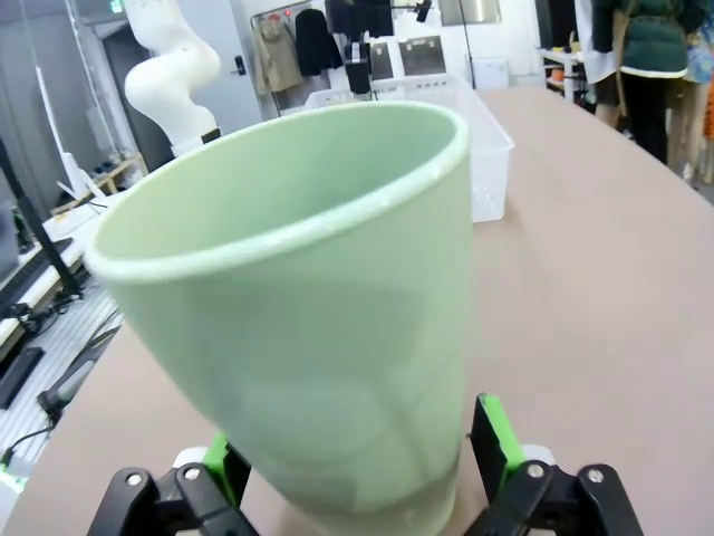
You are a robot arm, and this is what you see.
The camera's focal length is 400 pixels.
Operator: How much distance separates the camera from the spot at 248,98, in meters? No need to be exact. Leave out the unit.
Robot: 3.52
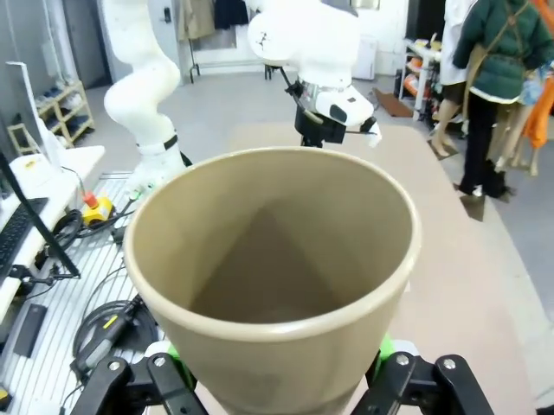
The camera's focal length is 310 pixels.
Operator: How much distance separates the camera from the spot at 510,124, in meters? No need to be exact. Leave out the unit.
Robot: 1.63
